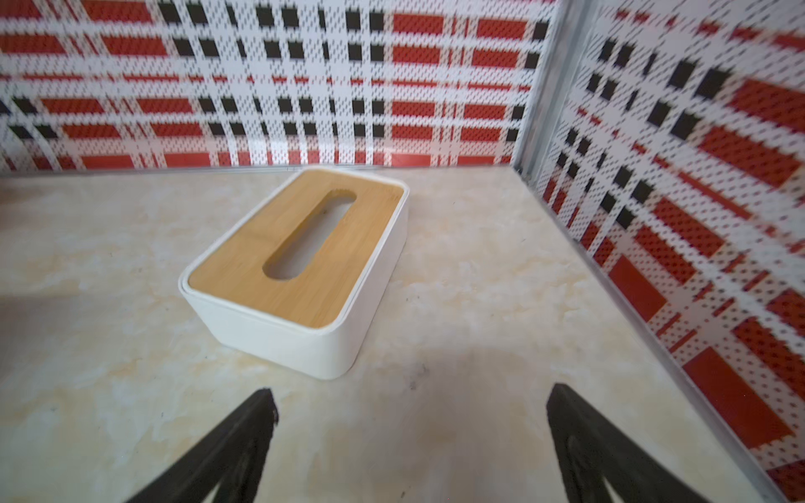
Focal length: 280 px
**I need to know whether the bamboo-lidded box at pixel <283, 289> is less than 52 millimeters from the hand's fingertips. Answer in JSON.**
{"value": false}

